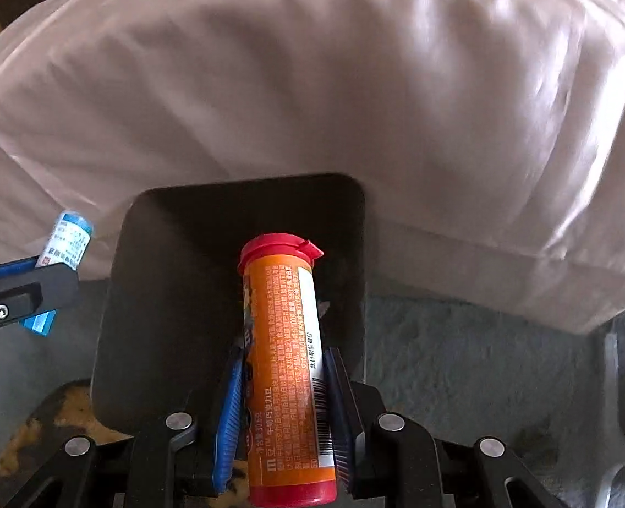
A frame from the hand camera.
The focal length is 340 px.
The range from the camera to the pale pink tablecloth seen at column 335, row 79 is 5.5 inches.
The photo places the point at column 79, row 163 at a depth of 8.1 inches.
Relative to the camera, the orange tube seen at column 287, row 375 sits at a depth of 3.9 inches.
